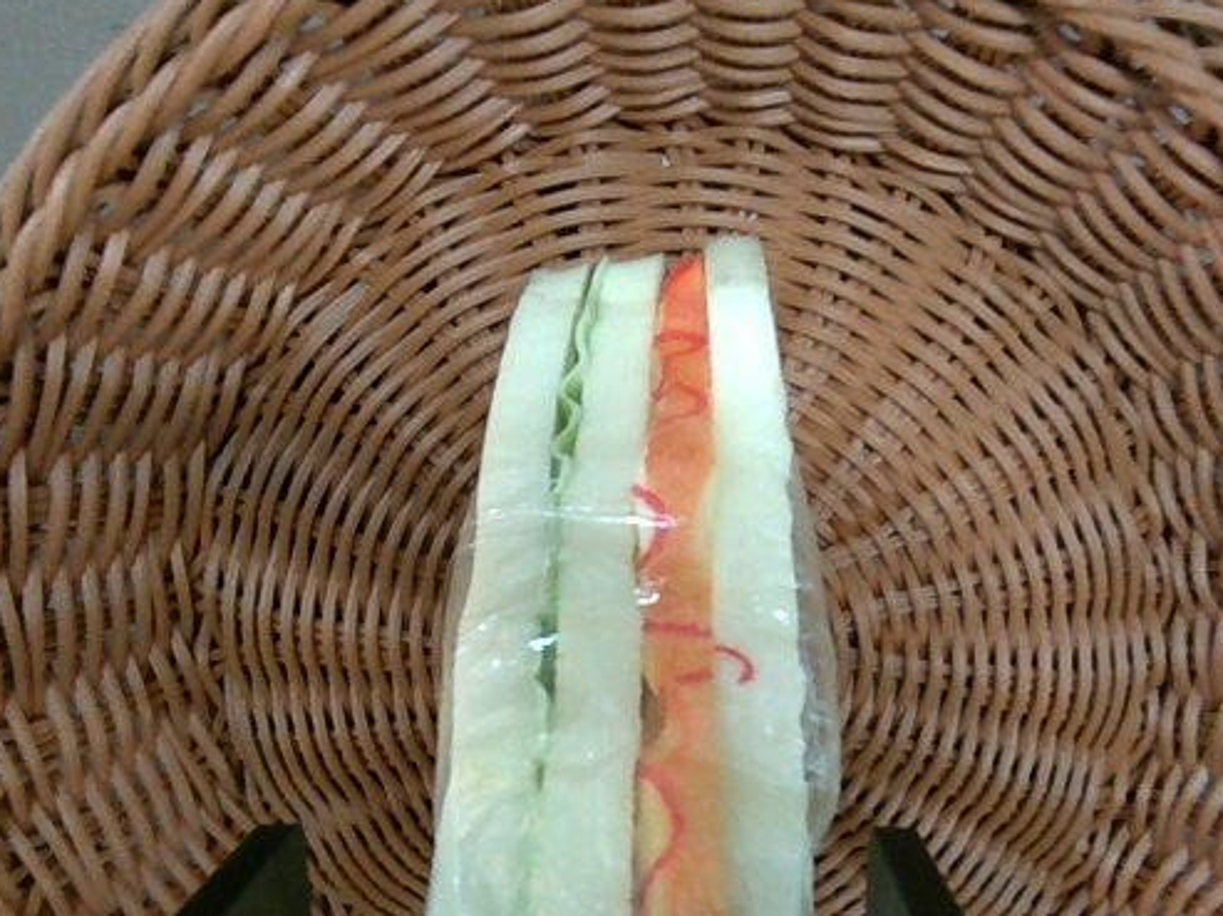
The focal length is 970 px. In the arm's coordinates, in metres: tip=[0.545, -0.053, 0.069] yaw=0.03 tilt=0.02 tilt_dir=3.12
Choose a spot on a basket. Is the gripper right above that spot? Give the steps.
Basket: at (1120, 361)
Going straight down, the gripper lands at: (595, 845)
Error right in the picture ≈ 0.107 m
Error up in the picture ≈ 0.081 m
Picture right, in the arm's axes = (cos(yaw), sin(yaw)) = (cos(0.03), sin(0.03)) = (1.000, 0.030)
Picture up, in the arm's axes = (-sin(yaw), cos(yaw)) = (-0.030, 1.000)
Move = error right · picture right + error up · picture up = 0.107 · (1.000, 0.030) + 0.081 · (-0.030, 1.000) = (0.105, 0.084) m
Target = tip + move = (0.545, -0.053) + (0.105, 0.084) = (0.650, 0.031) m
Length of the move = √(0.105² + 0.084²) = 0.134 m
Lined up (within 0.02 m)? 0.134 ≥ 0.02, so no
